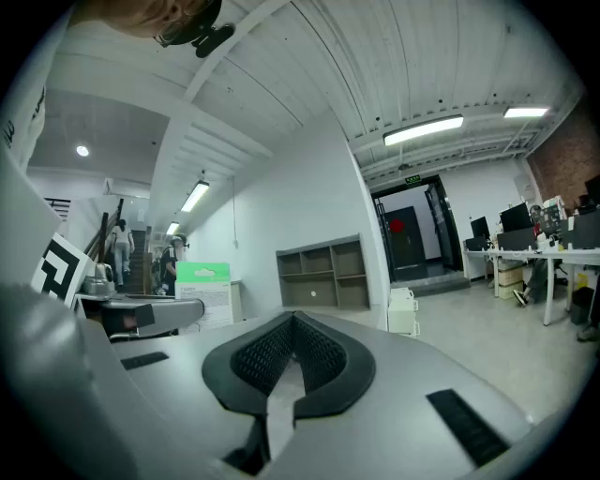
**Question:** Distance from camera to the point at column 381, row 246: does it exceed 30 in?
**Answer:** Yes

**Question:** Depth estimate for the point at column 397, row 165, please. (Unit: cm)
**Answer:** 220.7 cm

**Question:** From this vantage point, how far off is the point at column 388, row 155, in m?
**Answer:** 2.129 m

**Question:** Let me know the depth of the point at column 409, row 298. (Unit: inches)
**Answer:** 51.8 in

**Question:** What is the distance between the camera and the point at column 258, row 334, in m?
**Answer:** 0.071 m

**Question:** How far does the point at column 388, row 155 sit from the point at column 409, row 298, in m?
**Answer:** 2.418 m

